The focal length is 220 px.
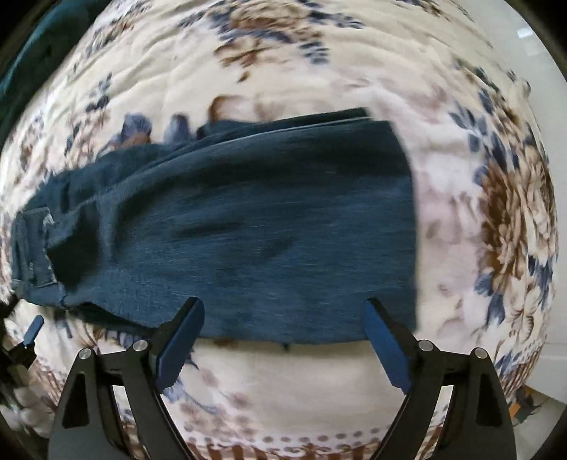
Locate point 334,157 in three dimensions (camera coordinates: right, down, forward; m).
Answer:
(0.038, -0.062, 0.151)

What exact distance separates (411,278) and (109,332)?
36.0 cm

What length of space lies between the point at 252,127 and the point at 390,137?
0.114 meters

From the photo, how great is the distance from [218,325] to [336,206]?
141 mm

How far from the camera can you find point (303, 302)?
168 millimetres

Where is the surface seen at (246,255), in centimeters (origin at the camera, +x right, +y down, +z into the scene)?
(-2.9, 1.2, 17.5)

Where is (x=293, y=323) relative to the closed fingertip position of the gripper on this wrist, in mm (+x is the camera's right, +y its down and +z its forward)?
(7, 31, 38)

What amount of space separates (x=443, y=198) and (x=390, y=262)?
0.112m

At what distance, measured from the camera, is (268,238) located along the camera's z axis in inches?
6.77

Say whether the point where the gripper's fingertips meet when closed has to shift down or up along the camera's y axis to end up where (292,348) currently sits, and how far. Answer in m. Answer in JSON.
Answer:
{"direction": "down", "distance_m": 0.072}

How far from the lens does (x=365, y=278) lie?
16.1cm

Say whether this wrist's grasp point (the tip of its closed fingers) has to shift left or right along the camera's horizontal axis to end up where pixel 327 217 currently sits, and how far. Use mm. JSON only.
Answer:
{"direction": "right", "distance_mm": 33}

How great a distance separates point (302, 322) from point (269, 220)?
86 mm

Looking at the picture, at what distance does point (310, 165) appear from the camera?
0.155m

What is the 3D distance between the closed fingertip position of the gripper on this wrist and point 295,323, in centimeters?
4.9

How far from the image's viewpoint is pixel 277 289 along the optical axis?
172 millimetres

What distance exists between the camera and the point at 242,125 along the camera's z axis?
18.0 centimetres

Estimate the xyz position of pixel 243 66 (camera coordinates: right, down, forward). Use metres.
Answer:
(-0.046, -0.204, 0.191)

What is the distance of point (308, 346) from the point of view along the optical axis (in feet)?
0.648

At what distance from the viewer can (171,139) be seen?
207 mm

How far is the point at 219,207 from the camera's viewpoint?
0.170 m

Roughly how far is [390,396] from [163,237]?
1.004 feet
